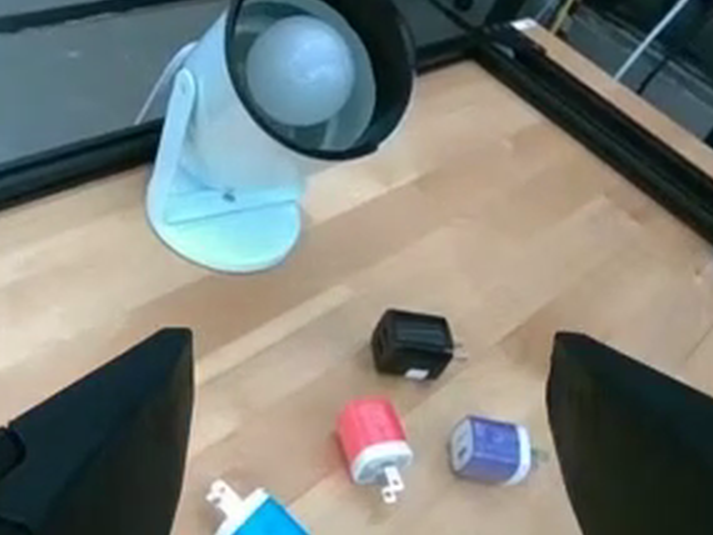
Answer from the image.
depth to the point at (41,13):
210 cm
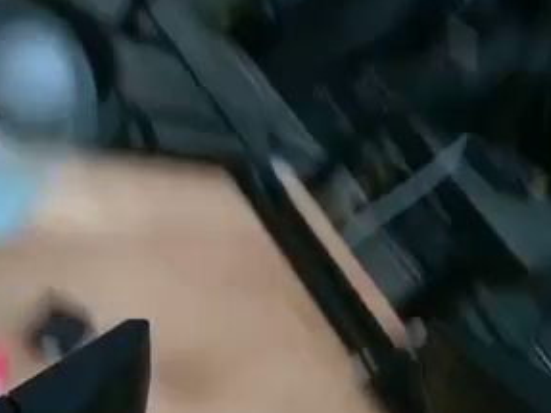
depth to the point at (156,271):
60 cm
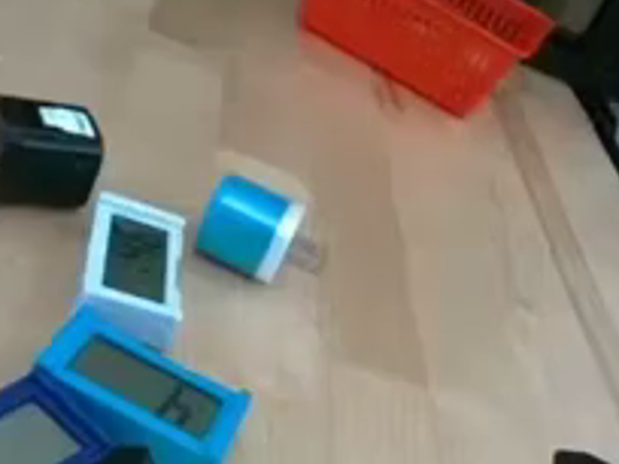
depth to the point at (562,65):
84 cm
